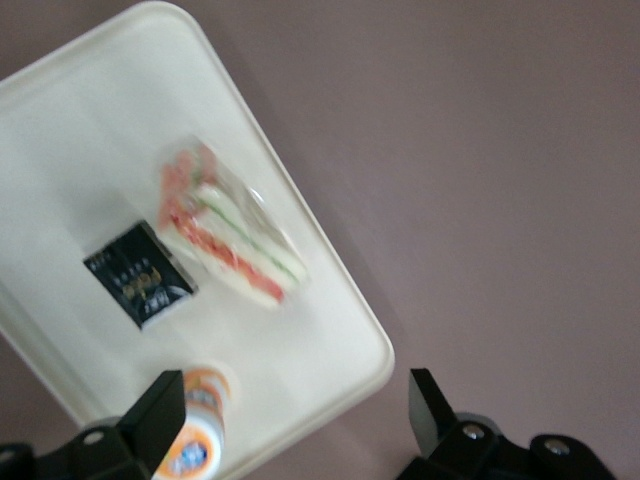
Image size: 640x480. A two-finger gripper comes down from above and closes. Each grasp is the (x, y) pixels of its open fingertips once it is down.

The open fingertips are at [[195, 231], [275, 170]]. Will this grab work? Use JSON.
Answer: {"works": false, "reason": "finger_hits_object"}

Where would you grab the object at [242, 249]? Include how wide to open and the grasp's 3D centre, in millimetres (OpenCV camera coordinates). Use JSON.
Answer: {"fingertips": [[187, 270], [262, 208]], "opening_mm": 75, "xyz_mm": [-77, -1, 300]}

